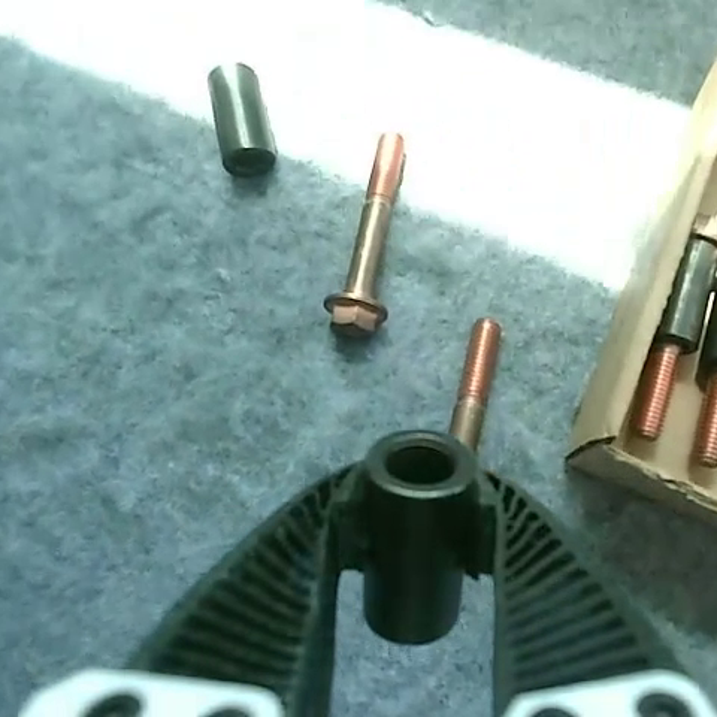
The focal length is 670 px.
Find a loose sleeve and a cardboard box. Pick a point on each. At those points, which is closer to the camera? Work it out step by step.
Loose sleeve: at (239, 118), depth ≈ 22.4 cm
Cardboard box: at (675, 254), depth ≈ 18.0 cm
Compare the depths: 18.0 < 22.4
Closer to the camera: cardboard box
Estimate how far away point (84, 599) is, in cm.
19.6
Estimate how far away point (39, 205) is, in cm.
22.8
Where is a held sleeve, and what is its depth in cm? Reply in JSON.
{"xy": [410, 574], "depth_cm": 11.8}
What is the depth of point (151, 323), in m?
0.22
